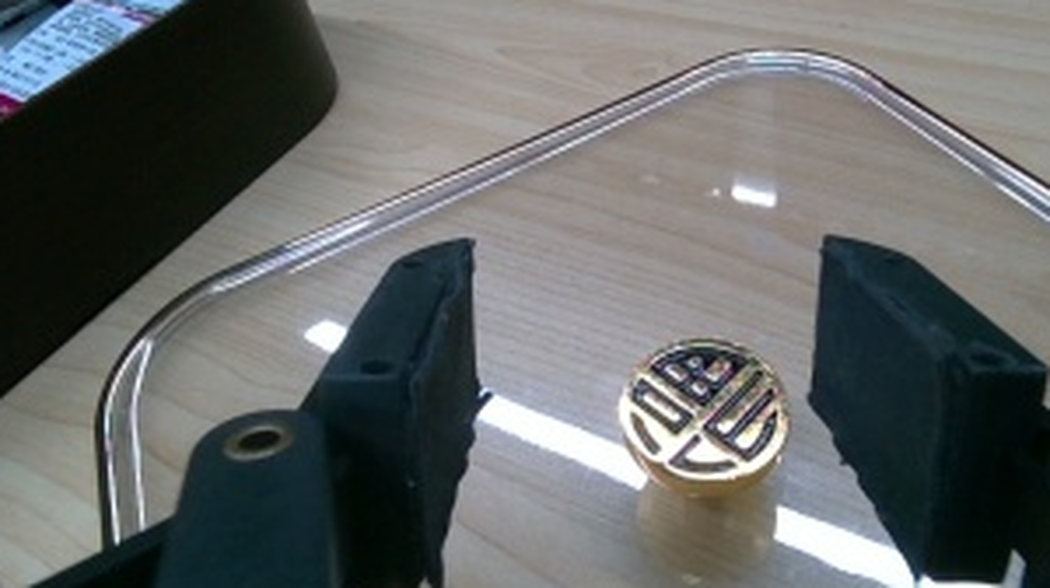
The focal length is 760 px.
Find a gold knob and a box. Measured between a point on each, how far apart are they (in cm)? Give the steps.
Gold knob: at (705, 418), depth ≈ 14.8 cm
Box: at (15, 232), depth ≈ 20.2 cm
Difference across the image ≈ 17.9 cm
Depth difference = 20.2 - 14.8 = 5.4 cm
Total distance = sqrt(difference across the image^2 + depth difference^2) = sqrt(17.9^2 + 5.4^2) = 18.7 cm
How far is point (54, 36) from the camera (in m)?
0.246
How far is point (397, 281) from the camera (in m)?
0.090
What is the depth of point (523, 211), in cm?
23.8
